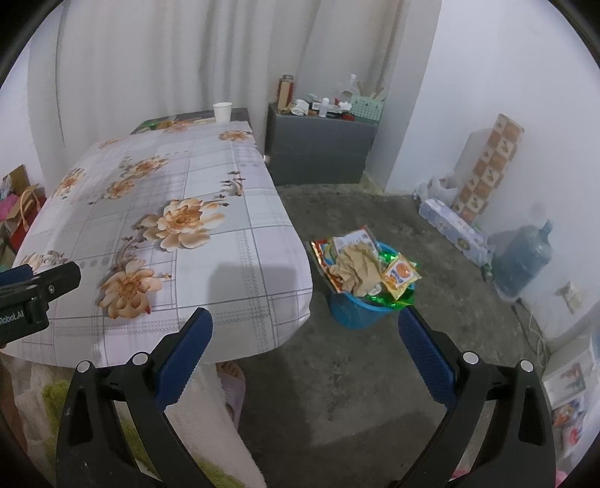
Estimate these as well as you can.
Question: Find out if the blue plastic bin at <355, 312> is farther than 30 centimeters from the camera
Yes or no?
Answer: Yes.

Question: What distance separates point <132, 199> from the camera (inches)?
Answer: The depth is 12.3 inches.

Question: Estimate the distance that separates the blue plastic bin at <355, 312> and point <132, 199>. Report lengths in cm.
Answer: 61.7 centimeters

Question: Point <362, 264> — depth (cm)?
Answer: It's roughly 56.3 centimeters from the lens.

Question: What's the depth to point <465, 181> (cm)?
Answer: Somewhere near 119.7 centimeters.

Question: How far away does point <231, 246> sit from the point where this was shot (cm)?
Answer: The camera is 27.0 centimeters from point <231, 246>.

